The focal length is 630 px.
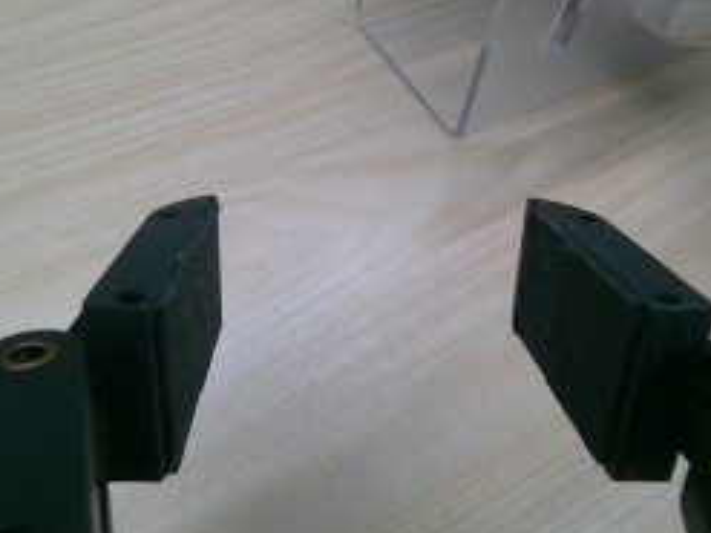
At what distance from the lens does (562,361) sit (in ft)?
0.313

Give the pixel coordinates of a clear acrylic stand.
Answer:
[499,24]

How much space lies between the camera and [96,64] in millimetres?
206

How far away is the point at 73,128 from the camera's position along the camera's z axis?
7.47 inches

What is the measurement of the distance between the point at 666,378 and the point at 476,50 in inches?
6.84

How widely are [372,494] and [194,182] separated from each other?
10.1cm

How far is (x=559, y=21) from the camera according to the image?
17.7 centimetres

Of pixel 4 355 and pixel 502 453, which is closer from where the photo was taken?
pixel 4 355

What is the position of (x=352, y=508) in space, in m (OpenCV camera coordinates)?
(-0.001, 0.053, 0.138)

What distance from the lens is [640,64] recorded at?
0.224 metres

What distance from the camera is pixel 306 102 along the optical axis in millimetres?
206

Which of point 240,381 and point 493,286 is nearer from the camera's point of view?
point 240,381

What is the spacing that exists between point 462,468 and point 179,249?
0.090 m

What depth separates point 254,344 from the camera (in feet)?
0.515

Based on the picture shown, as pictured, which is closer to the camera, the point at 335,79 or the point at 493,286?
the point at 493,286

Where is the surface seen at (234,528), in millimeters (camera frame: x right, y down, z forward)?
(-26, 56, 134)

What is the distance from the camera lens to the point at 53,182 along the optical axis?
178mm

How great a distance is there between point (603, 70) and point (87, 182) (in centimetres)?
17.2
